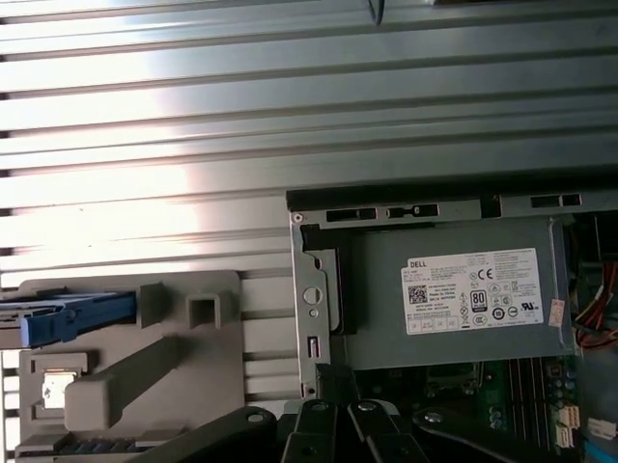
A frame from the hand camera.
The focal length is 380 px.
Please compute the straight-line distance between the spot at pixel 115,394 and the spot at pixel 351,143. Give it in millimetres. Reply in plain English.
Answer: I'd say 289 mm.
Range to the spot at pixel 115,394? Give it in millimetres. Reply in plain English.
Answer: Estimated at 236 mm.
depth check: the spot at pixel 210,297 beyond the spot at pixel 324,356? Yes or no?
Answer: yes
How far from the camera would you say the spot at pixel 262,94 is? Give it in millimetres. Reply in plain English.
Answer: That's 383 mm.
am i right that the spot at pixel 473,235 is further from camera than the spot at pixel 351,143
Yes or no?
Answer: no
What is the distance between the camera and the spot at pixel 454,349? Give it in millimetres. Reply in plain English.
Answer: Somewhere near 212 mm.
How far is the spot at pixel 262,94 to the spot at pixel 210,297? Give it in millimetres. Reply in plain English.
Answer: About 207 mm.
